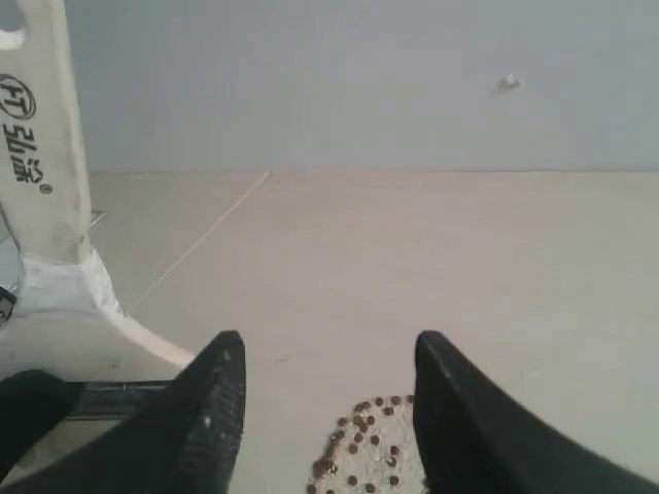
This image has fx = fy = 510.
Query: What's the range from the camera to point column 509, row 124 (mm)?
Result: 627 millimeters
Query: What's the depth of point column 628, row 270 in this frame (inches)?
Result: 19 inches
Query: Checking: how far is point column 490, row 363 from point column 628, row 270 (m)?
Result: 0.16 meters
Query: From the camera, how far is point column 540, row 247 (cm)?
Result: 55 centimeters
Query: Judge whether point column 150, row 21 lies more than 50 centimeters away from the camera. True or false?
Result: True
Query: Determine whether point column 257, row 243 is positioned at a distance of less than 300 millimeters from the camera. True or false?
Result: False
